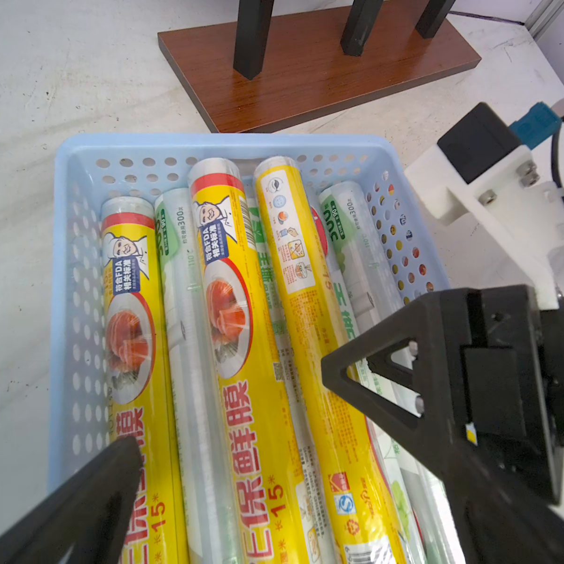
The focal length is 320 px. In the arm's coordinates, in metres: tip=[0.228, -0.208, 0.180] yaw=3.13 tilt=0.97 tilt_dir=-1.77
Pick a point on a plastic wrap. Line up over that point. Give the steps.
Plastic wrap: at (229, 341)
Spot straight below the gripper: (256, 454)
Offset right in the picture ≈ -0.020 m
Offset up in the picture ≈ 0.056 m
Picture right, in the arm's axes = (cos(yaw), sin(yaw)) = (cos(3.13), sin(3.13)) = (-1.000, 0.012)
Picture up, in the arm's axes = (-sin(yaw), cos(yaw)) = (-0.012, -1.000)
Move = offset right · picture right + offset up · picture up = -0.020 · (-1.000, 0.012) + 0.056 · (-0.012, -1.000) = (0.019, -0.056) m
Goal = tip + move = (0.228, -0.208) + (0.019, -0.056) = (0.247, -0.264) m
Length of the move = √(0.019² + (-0.056)²) = 0.059 m
Lined up before the move (within 0.02 m)? 0.059 ≥ 0.02, so no
